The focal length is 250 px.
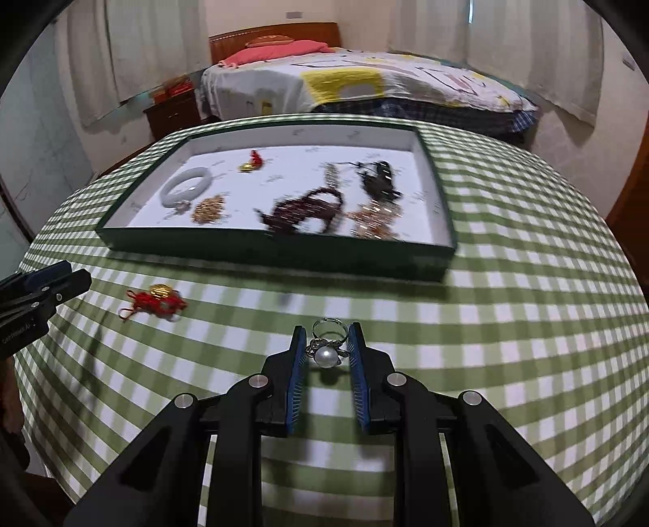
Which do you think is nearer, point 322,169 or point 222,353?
point 222,353

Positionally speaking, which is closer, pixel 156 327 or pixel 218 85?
pixel 156 327

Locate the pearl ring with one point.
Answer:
[327, 352]

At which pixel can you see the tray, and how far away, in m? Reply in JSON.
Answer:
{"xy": [280, 247], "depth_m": 0.154}

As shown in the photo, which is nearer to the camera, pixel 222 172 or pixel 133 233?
pixel 133 233

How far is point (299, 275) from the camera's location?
0.551ft

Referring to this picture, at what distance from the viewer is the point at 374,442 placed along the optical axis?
0.332ft

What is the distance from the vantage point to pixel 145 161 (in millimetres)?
353

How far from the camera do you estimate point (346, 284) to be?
16.1 centimetres

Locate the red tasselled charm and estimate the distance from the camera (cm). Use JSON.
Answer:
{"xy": [156, 302], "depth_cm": 14.6}

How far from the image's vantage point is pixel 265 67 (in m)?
0.578

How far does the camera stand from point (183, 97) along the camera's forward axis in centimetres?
140.9

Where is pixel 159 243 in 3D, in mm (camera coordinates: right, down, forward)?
(-140, -23, 172)

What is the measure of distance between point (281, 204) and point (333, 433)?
0.560 feet

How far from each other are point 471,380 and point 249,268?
0.163m

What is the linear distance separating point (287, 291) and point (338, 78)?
0.545 metres

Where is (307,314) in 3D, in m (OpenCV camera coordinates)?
(-0.012, 0.026, 0.149)

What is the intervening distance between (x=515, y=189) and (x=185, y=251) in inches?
14.48

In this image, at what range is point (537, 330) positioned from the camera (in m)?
0.127

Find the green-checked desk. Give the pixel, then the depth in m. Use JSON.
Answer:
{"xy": [527, 324], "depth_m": 0.131}

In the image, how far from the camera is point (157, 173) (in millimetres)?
256
